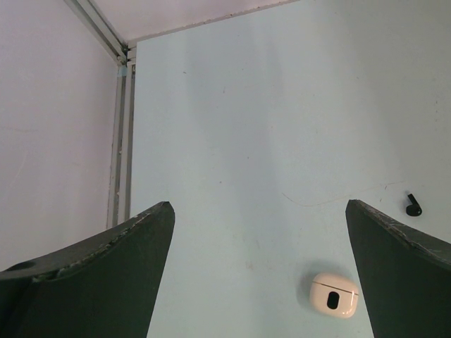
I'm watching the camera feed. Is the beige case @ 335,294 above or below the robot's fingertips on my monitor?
below
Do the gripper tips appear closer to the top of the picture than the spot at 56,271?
yes
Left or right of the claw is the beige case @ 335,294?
right
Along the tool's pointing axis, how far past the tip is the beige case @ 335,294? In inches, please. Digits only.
1.2
